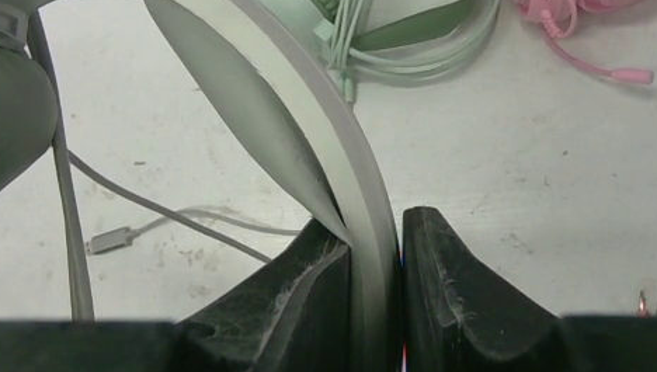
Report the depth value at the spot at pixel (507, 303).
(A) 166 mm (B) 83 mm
B
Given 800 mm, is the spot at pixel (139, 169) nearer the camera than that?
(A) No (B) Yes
B
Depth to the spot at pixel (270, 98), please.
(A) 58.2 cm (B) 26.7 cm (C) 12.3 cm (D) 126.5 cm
C
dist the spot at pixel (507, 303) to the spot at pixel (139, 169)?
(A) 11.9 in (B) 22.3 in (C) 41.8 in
B
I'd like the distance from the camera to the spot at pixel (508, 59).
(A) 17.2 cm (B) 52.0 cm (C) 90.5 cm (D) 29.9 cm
B
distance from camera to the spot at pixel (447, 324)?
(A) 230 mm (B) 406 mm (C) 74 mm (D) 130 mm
C
